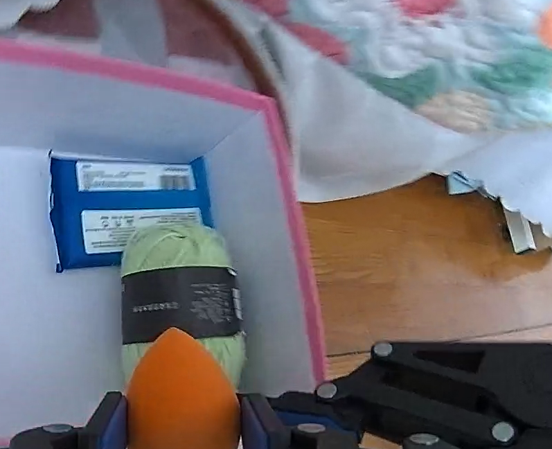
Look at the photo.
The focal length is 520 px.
<question>Along the viewing direction, how far away is the spot at (148, 274)?</question>
<answer>The camera is 30.3 cm from the spot at (148, 274).</answer>
<question>Along the viewing direction, how far away is the spot at (415, 214)?</question>
<answer>The camera is 65.8 cm from the spot at (415, 214).</answer>
<question>Along the viewing direction, how far away is the spot at (435, 301)?</question>
<answer>The camera is 62.1 cm from the spot at (435, 301).</answer>
<question>Along the viewing direction, how far away is the spot at (41, 253)?</question>
<answer>The camera is 31.7 cm from the spot at (41, 253).</answer>
<question>Along the viewing direction, how far away is the spot at (107, 198)?</question>
<answer>The camera is 34.7 cm from the spot at (107, 198).</answer>
<question>Along the viewing direction, how far away is the spot at (429, 60)?</question>
<answer>The camera is 34.4 cm from the spot at (429, 60).</answer>
